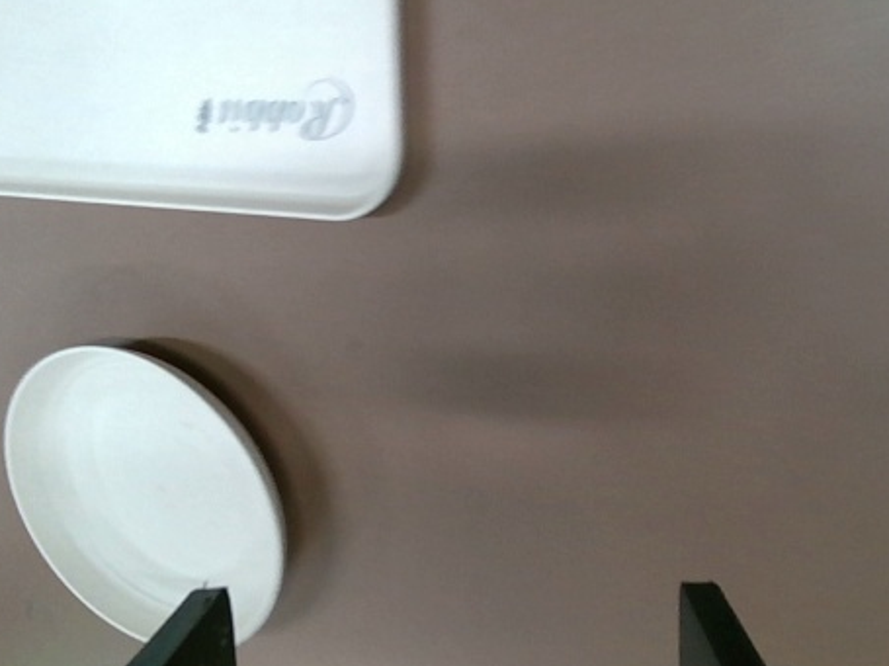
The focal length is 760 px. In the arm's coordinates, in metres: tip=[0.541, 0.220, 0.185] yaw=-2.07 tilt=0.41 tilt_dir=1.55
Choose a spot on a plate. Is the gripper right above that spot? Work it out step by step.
Plate: at (143, 491)
Spot straight below the gripper: (631, 341)
Offset right in the picture ≈ -0.294 m
Offset up in the picture ≈ -0.127 m
Picture right, in the arm's axes = (cos(yaw), sin(yaw)) = (cos(-2.07), sin(-2.07)) = (-0.479, -0.878)
Picture up, in the arm's axes = (-sin(yaw), cos(yaw)) = (0.878, -0.479)
Move = offset right * picture right + offset up * picture up = -0.294 * (-0.479, -0.878) + (-0.127) * (0.878, -0.479) = (0.029, 0.319) m
New position = tip + move = (0.541, 0.220) + (0.029, 0.319) = (0.570, 0.539) m
Length of the move = sqrt(0.029^2 + 0.319^2) = 0.320 m
Lined up (within 0.02 m)? 0.320 >= 0.02, so no
